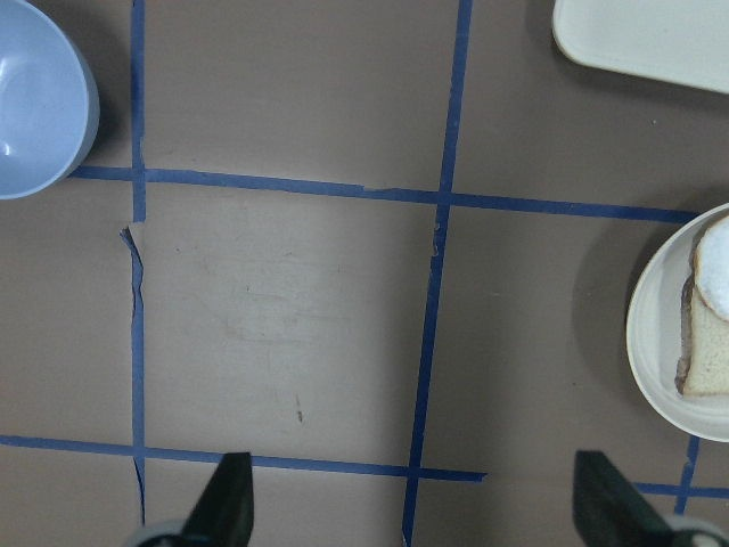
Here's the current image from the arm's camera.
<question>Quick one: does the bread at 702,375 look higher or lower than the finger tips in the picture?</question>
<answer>Higher.</answer>
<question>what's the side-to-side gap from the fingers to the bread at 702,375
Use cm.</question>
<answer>25.6 right</answer>
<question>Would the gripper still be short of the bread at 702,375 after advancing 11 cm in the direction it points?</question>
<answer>Yes.</answer>
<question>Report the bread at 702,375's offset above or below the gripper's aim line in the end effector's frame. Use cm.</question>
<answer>5.3 down</answer>
